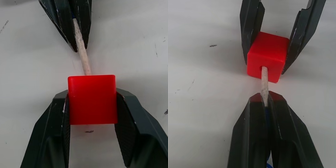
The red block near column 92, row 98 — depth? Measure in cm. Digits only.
8.0

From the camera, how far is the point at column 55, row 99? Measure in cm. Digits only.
7.5

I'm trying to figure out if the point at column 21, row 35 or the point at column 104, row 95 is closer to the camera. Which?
point at column 104, row 95

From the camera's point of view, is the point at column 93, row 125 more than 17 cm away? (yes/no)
no

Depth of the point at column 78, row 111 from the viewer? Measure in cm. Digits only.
8.0

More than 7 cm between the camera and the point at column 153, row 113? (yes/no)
yes

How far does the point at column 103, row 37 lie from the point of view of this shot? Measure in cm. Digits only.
10.8

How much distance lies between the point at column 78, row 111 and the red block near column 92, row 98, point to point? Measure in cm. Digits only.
1.1

